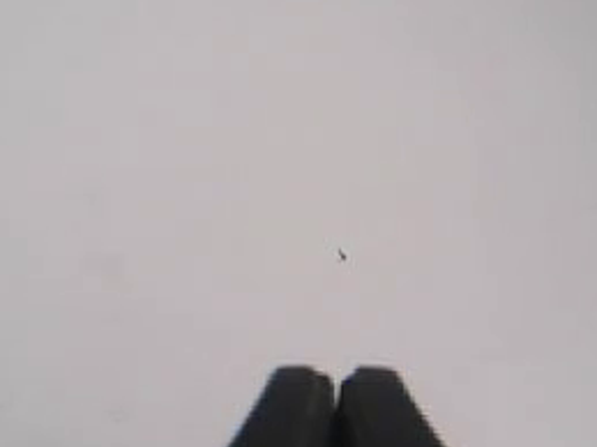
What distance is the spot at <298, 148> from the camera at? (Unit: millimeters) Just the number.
475
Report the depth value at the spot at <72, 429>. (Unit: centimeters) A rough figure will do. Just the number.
35
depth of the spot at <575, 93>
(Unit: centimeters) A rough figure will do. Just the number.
52
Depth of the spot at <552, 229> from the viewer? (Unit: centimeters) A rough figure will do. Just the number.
44
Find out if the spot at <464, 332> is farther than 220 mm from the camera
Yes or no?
Yes.
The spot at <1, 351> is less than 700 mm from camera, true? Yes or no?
Yes.
